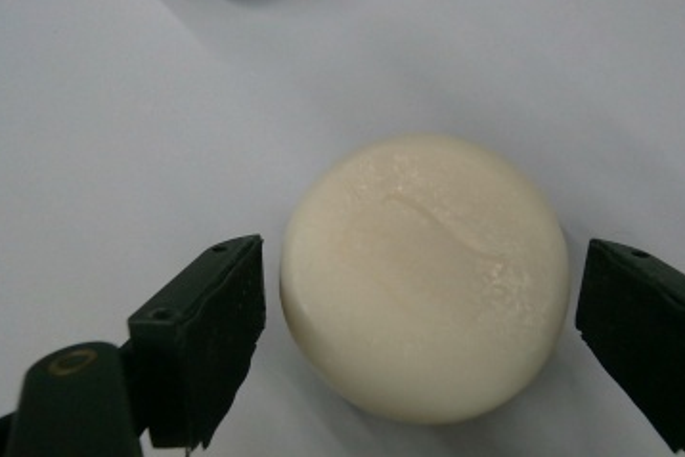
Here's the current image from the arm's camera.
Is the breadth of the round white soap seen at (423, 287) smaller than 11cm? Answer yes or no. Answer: Yes
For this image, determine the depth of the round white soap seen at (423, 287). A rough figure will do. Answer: Around 9cm.
